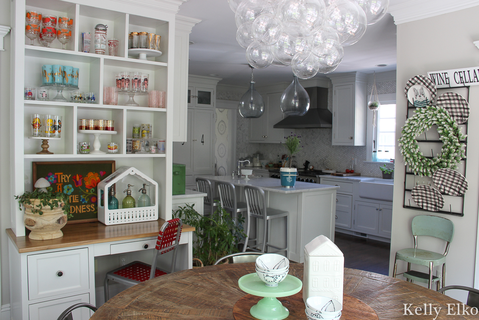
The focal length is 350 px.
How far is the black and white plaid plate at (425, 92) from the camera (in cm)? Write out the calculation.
Opposite edges: (404, 91), (436, 91)
True span ≈ 26.6 cm
Span in pixels = 436 − 404 = 32 px
Depth = focal length × true span / span in pixels = 350 × 26.6 / 32 = 290.9 cm
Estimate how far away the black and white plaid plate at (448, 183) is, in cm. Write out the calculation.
Opposite edges: (433, 181), (467, 181)
True span ≈ 27.2 cm
Span in pixels = 467 − 433 = 34 px
Depth = focal length × true span / span in pixels = 350 × 27.2 / 34 = 280.0 cm
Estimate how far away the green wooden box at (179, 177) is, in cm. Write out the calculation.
Opposite edges: (178, 163), (178, 194)
True span ≈ 32.1 cm
Span in pixels = 194 − 163 = 31 px
Depth = focal length × true span / span in pixels = 350 × 32.1 / 31 = 362.4 cm
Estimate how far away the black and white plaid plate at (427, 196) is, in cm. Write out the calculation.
Opposite edges: (412, 189), (442, 207)
True span ≈ 29.7 cm
Span in pixels = √((442 − 412)² + (207 − 189)²) = 35 px
Depth = focal length × true span / span in pixels = 350 × 29.7 / 35 = 297.0 cm
